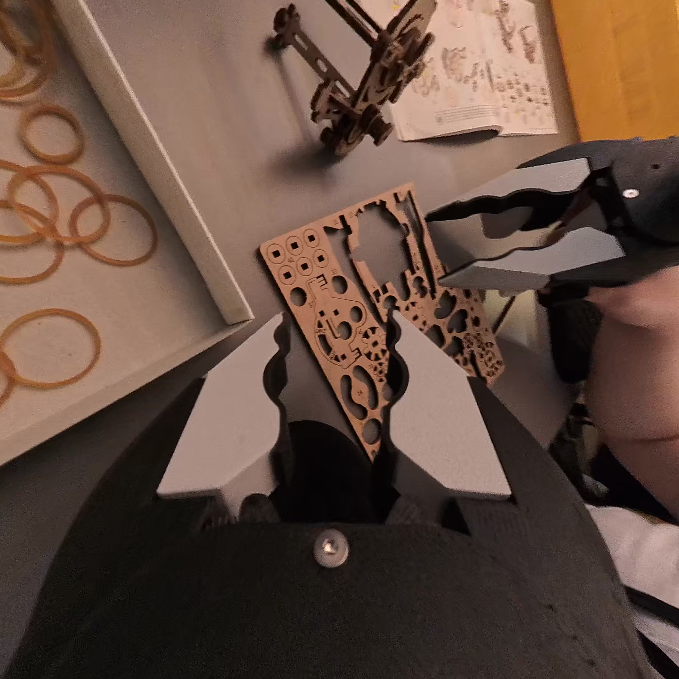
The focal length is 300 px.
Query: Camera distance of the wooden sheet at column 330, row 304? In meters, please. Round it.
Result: 0.17
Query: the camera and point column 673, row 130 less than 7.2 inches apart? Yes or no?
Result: No.
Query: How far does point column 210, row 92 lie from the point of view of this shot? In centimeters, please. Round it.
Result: 14
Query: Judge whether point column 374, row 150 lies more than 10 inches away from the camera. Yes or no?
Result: No.
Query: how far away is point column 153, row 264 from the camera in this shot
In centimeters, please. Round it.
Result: 13
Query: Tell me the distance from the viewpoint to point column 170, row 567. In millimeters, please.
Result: 48
